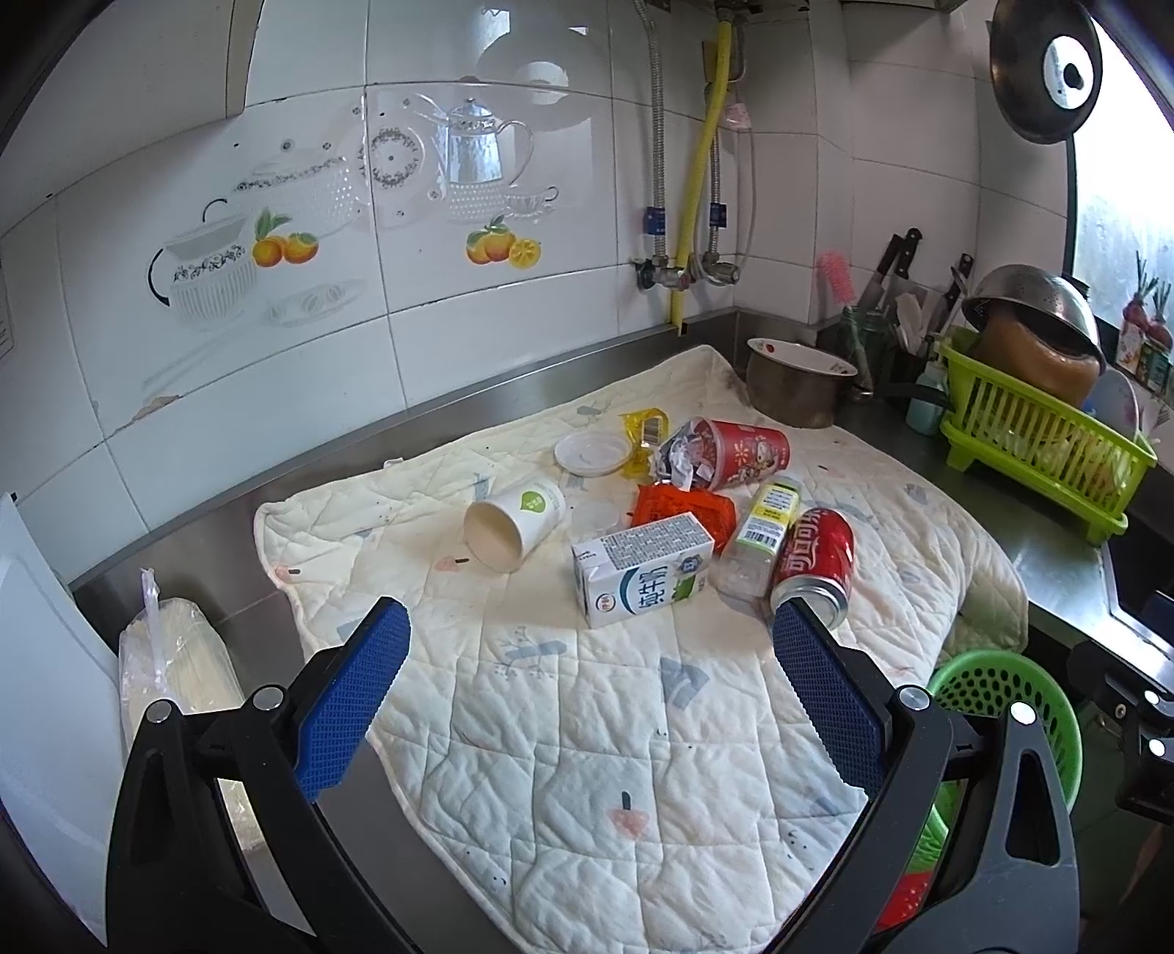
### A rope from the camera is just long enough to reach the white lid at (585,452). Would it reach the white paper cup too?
Yes

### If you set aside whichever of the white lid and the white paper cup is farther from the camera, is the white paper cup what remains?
Yes

